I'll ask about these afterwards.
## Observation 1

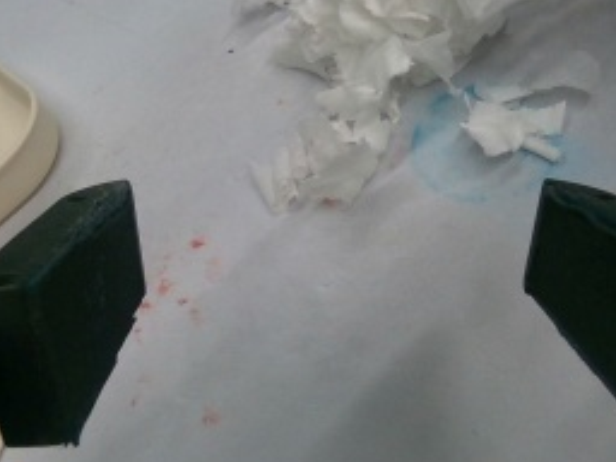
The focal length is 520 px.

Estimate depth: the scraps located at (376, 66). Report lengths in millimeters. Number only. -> 192
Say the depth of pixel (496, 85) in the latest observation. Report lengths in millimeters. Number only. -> 178
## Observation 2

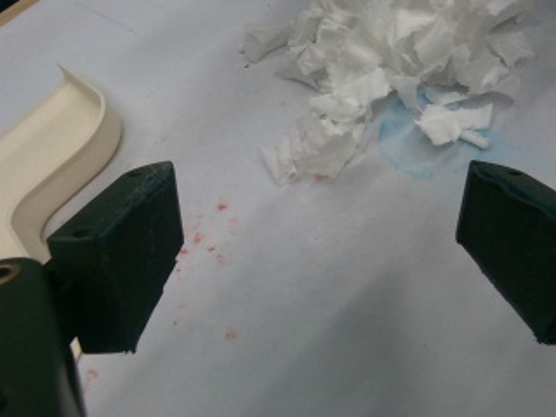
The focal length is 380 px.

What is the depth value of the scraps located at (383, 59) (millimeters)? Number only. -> 193
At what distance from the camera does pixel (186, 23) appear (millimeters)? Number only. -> 270
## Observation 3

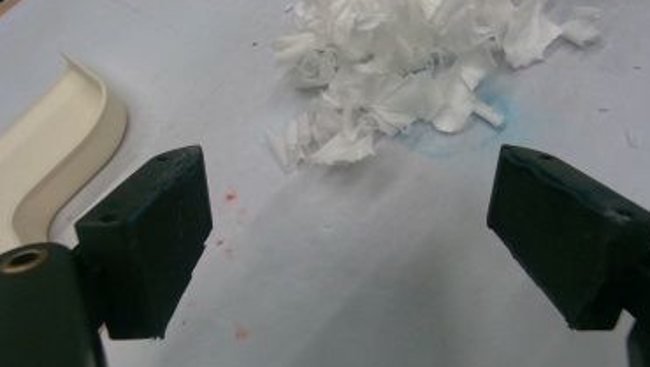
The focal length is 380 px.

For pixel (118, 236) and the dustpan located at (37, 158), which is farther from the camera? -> dustpan located at (37, 158)
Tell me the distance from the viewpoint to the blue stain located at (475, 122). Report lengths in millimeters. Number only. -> 149
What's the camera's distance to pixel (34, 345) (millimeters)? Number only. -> 51
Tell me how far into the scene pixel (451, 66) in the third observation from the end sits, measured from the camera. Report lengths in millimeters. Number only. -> 187
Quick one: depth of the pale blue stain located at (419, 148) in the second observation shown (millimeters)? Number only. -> 159
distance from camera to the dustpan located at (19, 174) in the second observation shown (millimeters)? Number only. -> 229
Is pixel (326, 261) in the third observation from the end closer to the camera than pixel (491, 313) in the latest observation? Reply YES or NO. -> NO
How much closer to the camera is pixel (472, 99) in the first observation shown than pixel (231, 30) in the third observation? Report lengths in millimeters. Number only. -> 50
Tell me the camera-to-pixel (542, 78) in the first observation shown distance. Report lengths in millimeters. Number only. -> 176
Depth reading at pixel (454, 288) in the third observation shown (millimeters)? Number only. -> 122
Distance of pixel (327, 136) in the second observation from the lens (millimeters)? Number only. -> 176
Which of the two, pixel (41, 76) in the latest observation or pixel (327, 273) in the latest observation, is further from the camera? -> pixel (41, 76) in the latest observation
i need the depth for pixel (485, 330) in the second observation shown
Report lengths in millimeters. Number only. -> 117
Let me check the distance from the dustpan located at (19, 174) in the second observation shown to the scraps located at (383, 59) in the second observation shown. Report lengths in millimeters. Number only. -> 217
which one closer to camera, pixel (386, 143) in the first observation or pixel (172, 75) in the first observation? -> pixel (386, 143) in the first observation
